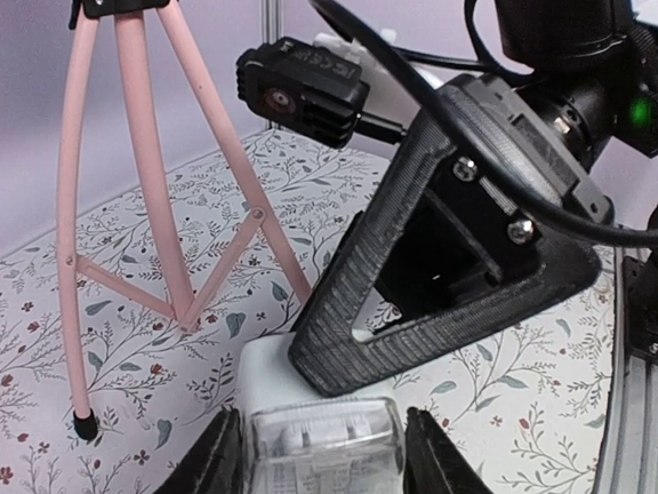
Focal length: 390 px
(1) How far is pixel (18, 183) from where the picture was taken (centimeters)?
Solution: 43.7 cm
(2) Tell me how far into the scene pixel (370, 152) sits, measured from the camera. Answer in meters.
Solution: 0.743 m
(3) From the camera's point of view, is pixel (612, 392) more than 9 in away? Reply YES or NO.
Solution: YES
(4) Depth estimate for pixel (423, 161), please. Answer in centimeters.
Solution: 9.0 cm
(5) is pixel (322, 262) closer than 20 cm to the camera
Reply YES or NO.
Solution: NO
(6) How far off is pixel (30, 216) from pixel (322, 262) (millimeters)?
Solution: 448 mm
